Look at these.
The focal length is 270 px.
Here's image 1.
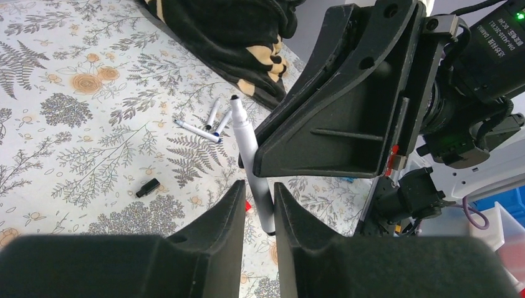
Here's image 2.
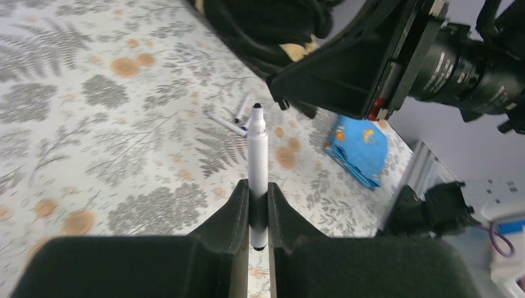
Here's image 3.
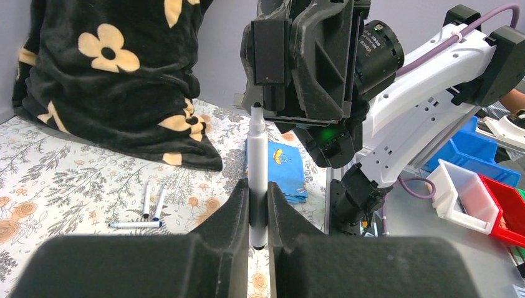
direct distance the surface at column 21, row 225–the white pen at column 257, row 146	19.8 inches
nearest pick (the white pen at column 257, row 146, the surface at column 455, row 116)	the white pen at column 257, row 146
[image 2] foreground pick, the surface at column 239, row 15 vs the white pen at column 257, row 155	the white pen at column 257, row 155
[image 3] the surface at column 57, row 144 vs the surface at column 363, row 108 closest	the surface at column 363, row 108
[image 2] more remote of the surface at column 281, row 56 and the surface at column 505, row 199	the surface at column 281, row 56
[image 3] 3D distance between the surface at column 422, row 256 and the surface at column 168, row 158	23.6 inches
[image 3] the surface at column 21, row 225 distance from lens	16.5 inches
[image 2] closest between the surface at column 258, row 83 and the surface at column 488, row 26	the surface at column 488, row 26
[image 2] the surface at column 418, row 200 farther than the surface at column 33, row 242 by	13.1 inches
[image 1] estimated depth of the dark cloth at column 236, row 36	21.8 inches
